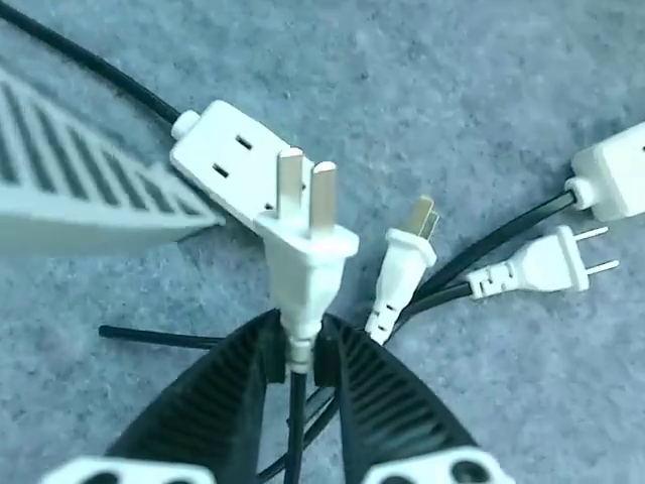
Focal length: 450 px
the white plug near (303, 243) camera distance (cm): 9.2
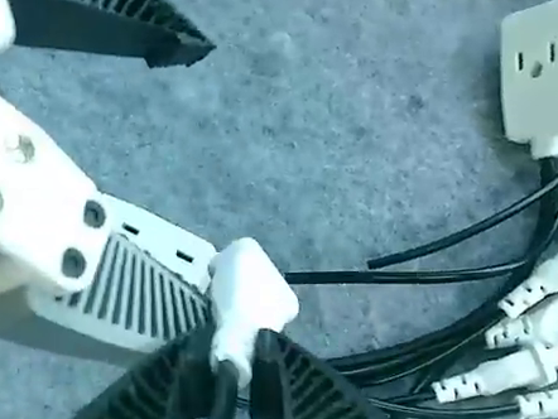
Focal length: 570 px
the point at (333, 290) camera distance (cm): 20.4
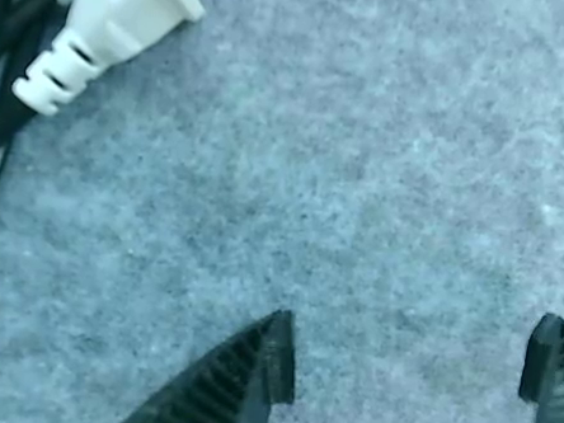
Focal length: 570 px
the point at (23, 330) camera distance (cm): 12.3
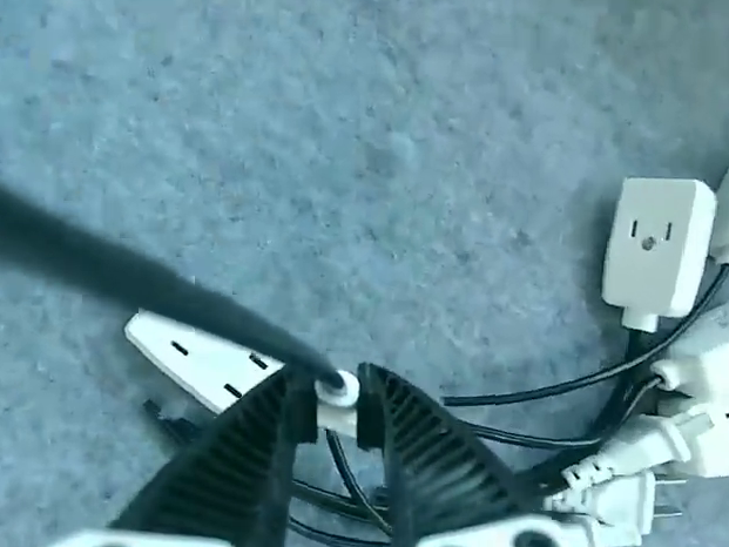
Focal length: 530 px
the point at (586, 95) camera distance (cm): 22.3
